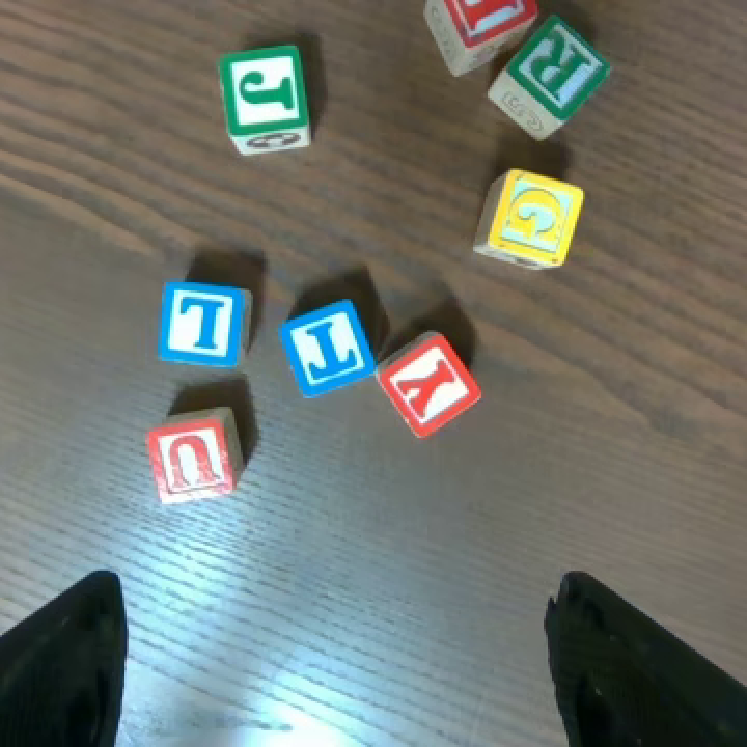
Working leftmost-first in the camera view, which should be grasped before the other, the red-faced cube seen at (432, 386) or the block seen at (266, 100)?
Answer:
the block
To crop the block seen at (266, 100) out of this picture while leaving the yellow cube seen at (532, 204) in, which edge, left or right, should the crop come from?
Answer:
left
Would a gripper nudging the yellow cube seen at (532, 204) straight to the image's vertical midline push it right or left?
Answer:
left
